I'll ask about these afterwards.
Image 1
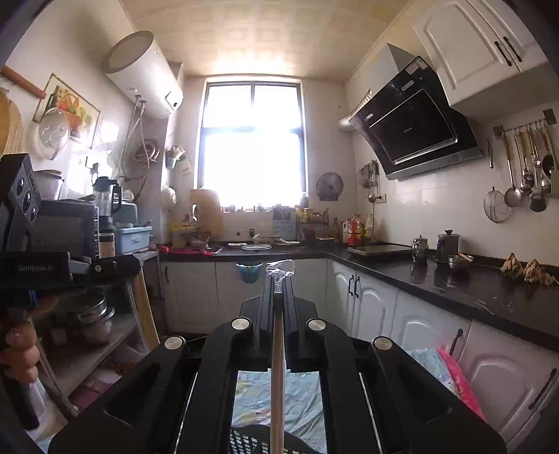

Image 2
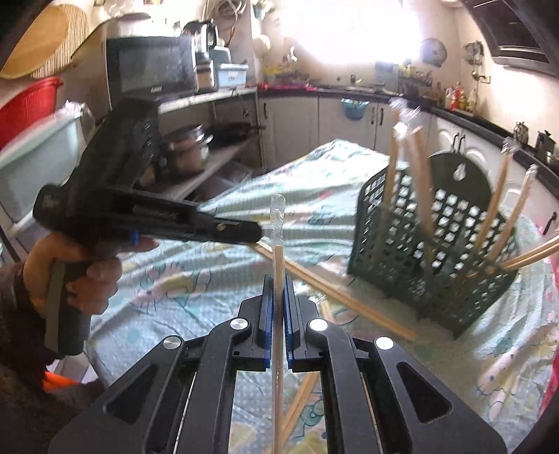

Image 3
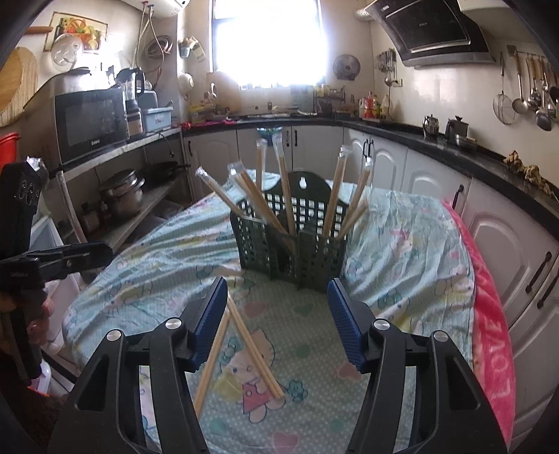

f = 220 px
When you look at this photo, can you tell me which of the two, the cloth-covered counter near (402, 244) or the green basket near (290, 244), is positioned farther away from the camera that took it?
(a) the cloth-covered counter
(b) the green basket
(a)
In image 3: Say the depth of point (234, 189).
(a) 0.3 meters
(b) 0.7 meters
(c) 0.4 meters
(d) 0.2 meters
(b)
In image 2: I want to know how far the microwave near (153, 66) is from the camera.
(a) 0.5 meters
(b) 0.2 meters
(a)
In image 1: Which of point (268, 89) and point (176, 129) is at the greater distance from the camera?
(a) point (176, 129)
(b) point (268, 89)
(b)
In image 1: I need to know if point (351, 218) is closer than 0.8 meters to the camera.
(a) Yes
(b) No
(b)
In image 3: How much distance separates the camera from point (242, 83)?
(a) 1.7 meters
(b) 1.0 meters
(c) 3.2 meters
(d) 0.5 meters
(a)
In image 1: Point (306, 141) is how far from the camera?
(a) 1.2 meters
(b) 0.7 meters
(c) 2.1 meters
(c)
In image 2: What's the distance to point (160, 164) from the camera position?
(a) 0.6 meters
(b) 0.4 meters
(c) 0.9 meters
(c)
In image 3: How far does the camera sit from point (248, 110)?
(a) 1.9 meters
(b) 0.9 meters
(a)
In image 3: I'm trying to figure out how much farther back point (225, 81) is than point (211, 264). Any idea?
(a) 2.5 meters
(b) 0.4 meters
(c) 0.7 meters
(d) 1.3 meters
(d)
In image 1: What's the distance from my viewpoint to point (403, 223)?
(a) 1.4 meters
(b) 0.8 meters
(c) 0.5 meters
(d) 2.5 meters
(a)
